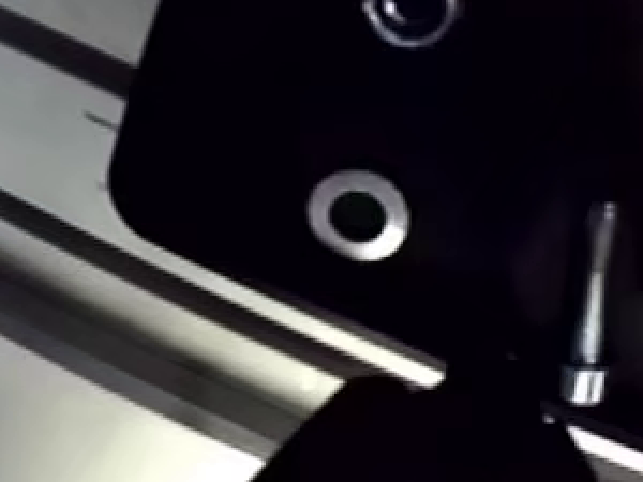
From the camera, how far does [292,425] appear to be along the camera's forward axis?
0.23 meters

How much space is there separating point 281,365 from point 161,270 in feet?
0.14

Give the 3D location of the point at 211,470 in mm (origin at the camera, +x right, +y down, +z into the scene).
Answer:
(-33, 66, 232)

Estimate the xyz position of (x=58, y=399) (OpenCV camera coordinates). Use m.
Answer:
(-0.078, 0.046, 0.230)

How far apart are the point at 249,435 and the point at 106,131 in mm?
92

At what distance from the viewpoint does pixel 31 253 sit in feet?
0.74

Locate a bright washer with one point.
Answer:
[361,213]

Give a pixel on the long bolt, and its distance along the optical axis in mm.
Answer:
[594,303], 180 mm

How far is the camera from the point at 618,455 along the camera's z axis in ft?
0.71

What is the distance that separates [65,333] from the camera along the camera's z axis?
0.744 ft

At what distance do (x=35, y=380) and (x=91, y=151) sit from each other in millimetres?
72

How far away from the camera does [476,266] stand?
19.1 cm

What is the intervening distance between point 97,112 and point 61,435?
102mm

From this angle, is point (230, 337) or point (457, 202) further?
point (230, 337)

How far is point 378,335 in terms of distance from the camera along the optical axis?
7.58 inches

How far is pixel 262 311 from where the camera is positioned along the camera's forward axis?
21.7cm

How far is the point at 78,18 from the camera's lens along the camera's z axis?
18.7 cm

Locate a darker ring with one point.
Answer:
(408, 1)

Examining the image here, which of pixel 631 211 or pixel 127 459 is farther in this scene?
pixel 127 459
